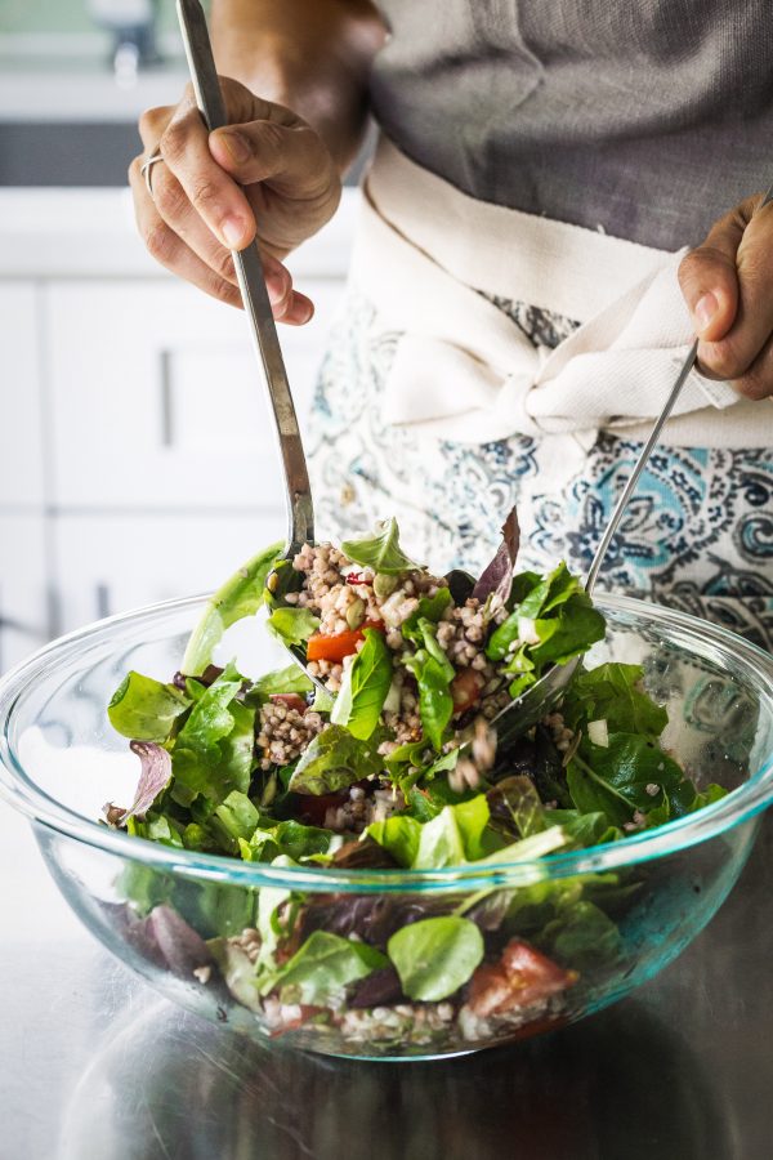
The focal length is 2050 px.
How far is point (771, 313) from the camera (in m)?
0.78
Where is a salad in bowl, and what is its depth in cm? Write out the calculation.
Pixel: (402, 808)
Edges: (139, 772), (737, 860)
Size in pixels = √((737 - 139)² + (860 - 772)²) = 604 px
Real size ≈ 21.6 cm
Depth = focal length · real size / size in pixels = 2050 · 21.6 / 604 = 73.3 cm
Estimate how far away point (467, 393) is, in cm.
95.8
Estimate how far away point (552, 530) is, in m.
0.96
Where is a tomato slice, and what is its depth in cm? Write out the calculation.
Pixel: (517, 980)
Edges: (470, 994), (575, 971)
Size in pixels = √((575 - 470)² + (994 - 971)²) = 107 px
Real size ≈ 3.5 cm
Depth = focal length · real size / size in pixels = 2050 · 3.5 / 107 = 67.1 cm
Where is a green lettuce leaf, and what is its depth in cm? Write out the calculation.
Pixel: (214, 744)
Edges: (188, 803), (233, 667)
Size in pixels = √((233 - 188)² + (803 - 667)²) = 143 px
Real size ≈ 5.5 cm
Depth = focal length · real size / size in pixels = 2050 · 5.5 / 143 = 78.8 cm
